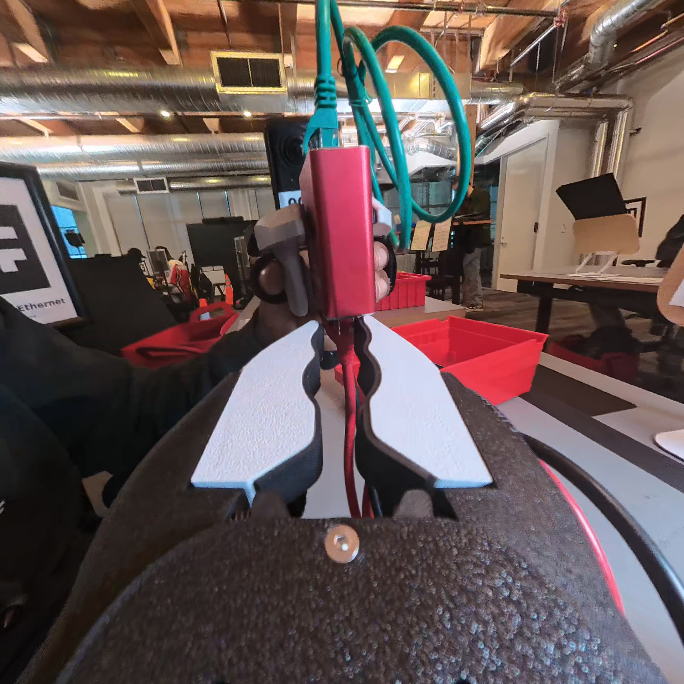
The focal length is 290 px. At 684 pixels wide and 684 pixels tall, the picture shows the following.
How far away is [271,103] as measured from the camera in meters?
3.151

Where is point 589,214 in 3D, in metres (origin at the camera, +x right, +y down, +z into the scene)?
(1.461, -0.750, 1.695)

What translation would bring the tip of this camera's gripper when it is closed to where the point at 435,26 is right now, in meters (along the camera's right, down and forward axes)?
(1.102, -3.721, 3.248)

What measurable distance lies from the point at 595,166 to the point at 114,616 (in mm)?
6025

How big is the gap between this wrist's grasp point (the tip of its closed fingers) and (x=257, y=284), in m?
0.072

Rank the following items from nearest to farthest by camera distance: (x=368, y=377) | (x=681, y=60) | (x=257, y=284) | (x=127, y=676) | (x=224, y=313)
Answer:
(x=127, y=676) → (x=368, y=377) → (x=257, y=284) → (x=224, y=313) → (x=681, y=60)

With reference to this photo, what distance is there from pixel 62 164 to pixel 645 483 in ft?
24.215

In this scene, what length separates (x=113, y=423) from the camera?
0.328m

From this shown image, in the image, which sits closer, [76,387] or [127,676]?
[127,676]

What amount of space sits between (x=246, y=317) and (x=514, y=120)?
4.770 metres

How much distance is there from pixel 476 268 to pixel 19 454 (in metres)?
4.246

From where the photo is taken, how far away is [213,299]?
462.7 centimetres

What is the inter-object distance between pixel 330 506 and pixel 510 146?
6.467m

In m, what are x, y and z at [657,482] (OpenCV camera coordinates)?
(0.334, 0.148, 0.303)

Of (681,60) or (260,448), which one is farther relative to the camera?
(681,60)

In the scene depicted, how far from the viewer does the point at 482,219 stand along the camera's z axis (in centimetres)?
332.4

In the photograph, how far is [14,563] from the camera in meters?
0.213

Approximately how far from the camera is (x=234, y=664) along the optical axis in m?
0.038

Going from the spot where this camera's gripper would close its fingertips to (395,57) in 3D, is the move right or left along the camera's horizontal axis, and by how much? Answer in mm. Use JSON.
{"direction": "right", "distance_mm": 641}

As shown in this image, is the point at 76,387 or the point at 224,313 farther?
the point at 224,313

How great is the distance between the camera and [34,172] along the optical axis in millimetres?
542

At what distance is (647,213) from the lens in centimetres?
366.2

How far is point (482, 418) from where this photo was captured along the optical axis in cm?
7.8

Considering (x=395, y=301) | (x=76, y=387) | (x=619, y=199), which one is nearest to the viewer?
(x=76, y=387)

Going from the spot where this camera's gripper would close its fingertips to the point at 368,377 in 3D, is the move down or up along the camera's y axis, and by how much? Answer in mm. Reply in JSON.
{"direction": "down", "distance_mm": 21}

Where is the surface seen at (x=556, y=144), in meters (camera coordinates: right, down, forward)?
(3.091, -2.850, 4.132)

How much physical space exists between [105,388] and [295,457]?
370 millimetres
